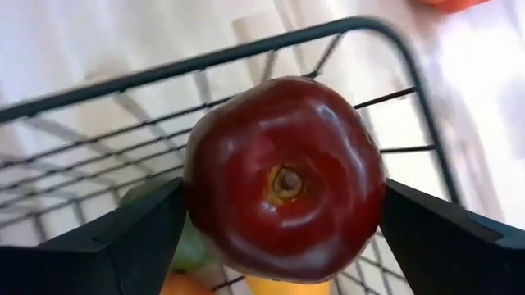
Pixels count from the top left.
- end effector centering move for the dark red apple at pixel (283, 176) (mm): 3 to the left, 17 up
